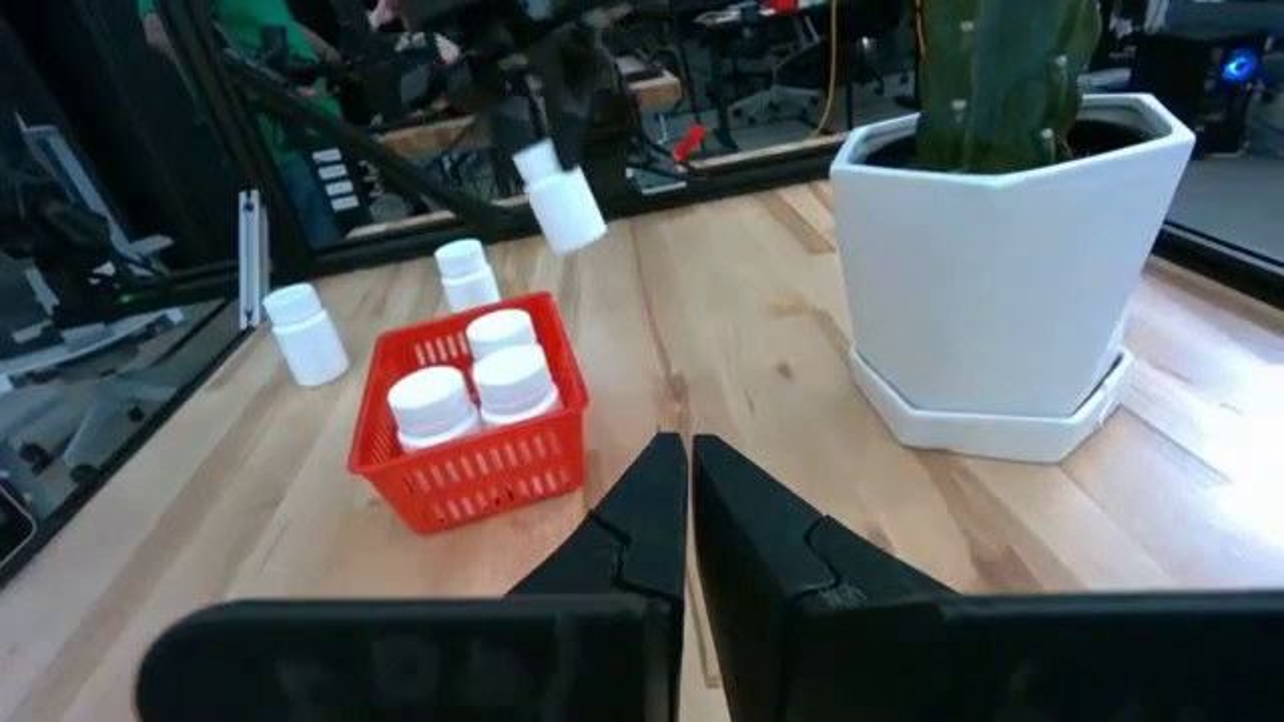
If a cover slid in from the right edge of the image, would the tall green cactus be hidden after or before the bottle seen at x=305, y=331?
before
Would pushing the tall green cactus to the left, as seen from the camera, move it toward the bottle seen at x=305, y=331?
yes
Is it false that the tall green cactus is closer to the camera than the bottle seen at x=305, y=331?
no
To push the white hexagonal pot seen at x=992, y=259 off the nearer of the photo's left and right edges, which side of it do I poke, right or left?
left
